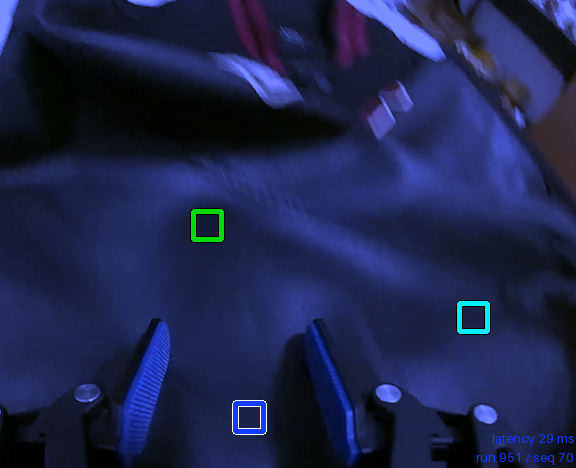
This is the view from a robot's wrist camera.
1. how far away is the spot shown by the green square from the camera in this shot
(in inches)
6.0in
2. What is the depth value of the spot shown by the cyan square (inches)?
6.4in
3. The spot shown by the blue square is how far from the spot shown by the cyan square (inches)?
5.0in
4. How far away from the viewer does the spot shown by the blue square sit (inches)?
4.5in
